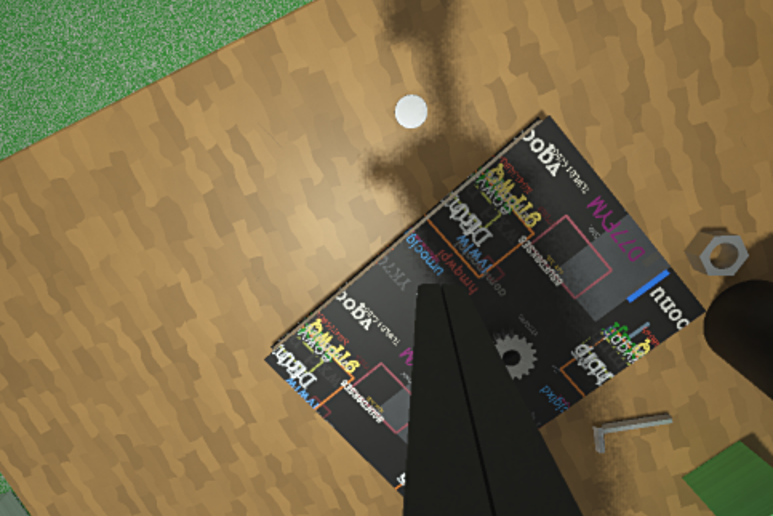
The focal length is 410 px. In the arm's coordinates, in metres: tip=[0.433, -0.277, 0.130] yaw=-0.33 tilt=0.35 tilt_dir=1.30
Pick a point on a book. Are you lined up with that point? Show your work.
Book: at (519, 276)
Where the gripper would land: (404, 201)
Gap right in the picture ≈ 0.073 m
Gap up in the picture ≈ -0.043 m
Picture right, in the arm's axes = (cos(yaw), sin(yaw)) = (cos(-0.33), sin(-0.33)) = (0.946, -0.324)
Picture up, in the arm's axes = (-sin(yaw), cos(yaw)) = (0.324, 0.946)
Move = gap right × picture right + gap up × picture up = 0.073 × (0.946, -0.324) + (-0.043) × (0.324, 0.946) = (0.055, -0.064) m
Goal = tip + move = (0.433, -0.277) + (0.055, -0.064) = (0.488, -0.341) m
Length of the move = √(0.055² + (-0.064)²) = 0.084 m
Lined up (within 0.02 m)? 0.084 ≥ 0.02, so no
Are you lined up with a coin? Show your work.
Coin: at (410, 111)
Where the gripper would land: (404, 201)
Gap right in the picture ≈ 0.002 m
Gap up in the picture ≈ 0.057 m
Picture right, in the arm's axes = (cos(yaw), sin(yaw)) = (cos(-0.33), sin(-0.33)) = (0.946, -0.324)
Picture up, in the arm's axes = (-sin(yaw), cos(yaw)) = (0.324, 0.946)
Move = gap right × picture right + gap up × picture up = 0.002 × (0.946, -0.324) + 0.057 × (0.324, 0.946) = (0.020, 0.053) m
Goal = tip + move = (0.433, -0.277) + (0.020, 0.053) = (0.453, -0.224) m
Length of the move = √(0.020² + 0.053²) = 0.057 m
Lined up (within 0.02 m)? 0.057 ≥ 0.02, so no
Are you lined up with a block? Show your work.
Block: at (736, 491)
Where the gripper would land: (404, 201)
Gap right in the picture ≈ 0.227 m
Gap up in the picture ≈ -0.184 m
Picture right, in the arm's axes = (cos(yaw), sin(yaw)) = (cos(-0.33), sin(-0.33)) = (0.946, -0.324)
Picture up, in the arm's axes = (-sin(yaw), cos(yaw)) = (0.324, 0.946)
Move = gap right × picture right + gap up × picture up = 0.227 × (0.946, -0.324) + (-0.184) × (0.324, 0.946) = (0.155, -0.248) m
Goal = tip + move = (0.433, -0.277) + (0.155, -0.248) = (0.588, -0.525) m
Length of the move = √(0.155² + (-0.248)²) = 0.292 m
Lined up (within 0.02 m)? 0.292 ≥ 0.02, so no
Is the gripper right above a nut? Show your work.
Nut: at (725, 257)
Where the gripper would land: (404, 201)
Gap right in the picture ≈ 0.206 m
Gap up in the picture ≈ -0.030 m
Picture right, in the arm's axes = (cos(yaw), sin(yaw)) = (cos(-0.33), sin(-0.33)) = (0.946, -0.324)
Picture up, in the arm's axes = (-sin(yaw), cos(yaw)) = (0.324, 0.946)
Move = gap right × picture right + gap up × picture up = 0.206 × (0.946, -0.324) + (-0.030) × (0.324, 0.946) = (0.185, -0.095) m
Goal = tip + move = (0.433, -0.277) + (0.185, -0.095) = (0.618, -0.372) m
Length of the move = √(0.185² + (-0.095)²) = 0.208 m
Lined up (within 0.02 m)? 0.208 ≥ 0.02, so no
